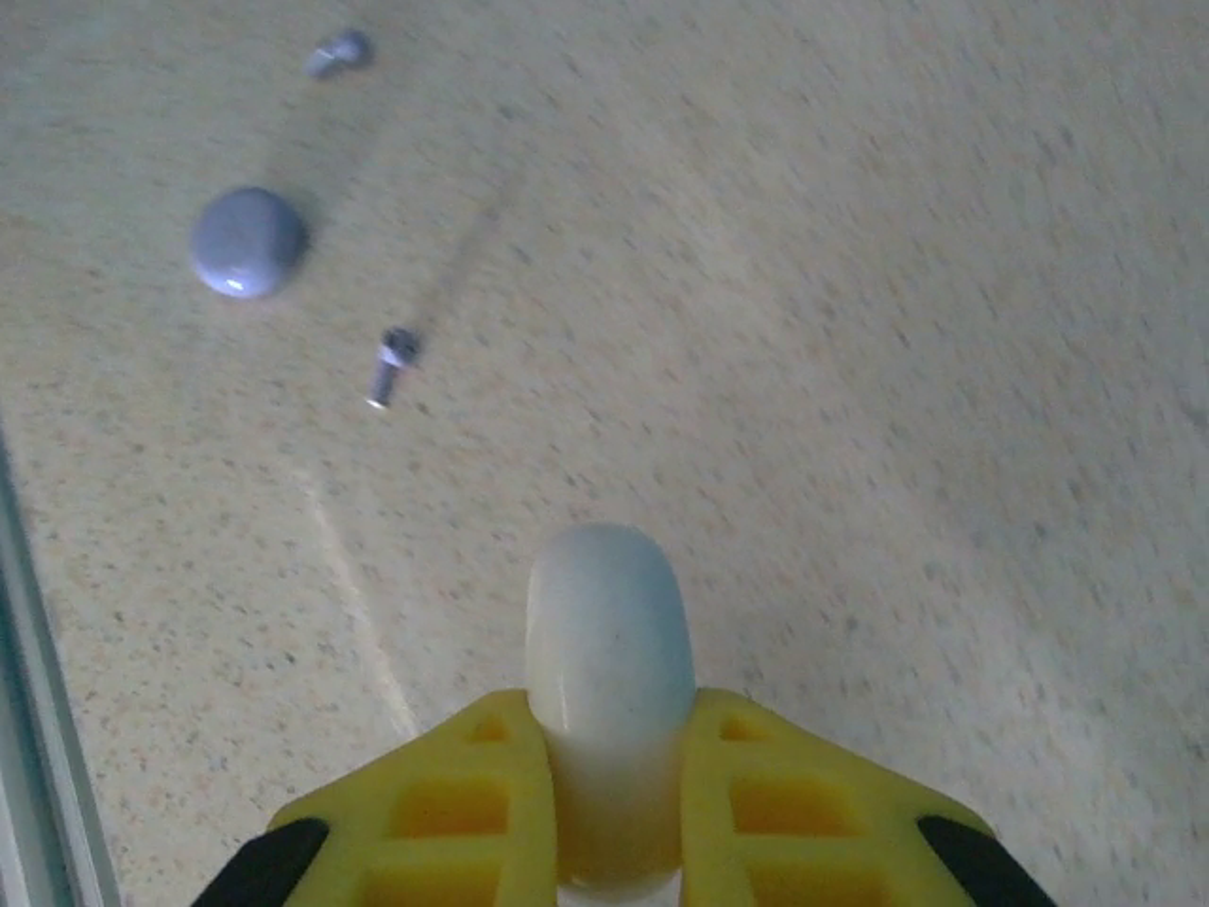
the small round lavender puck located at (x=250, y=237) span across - 4.6 centimeters
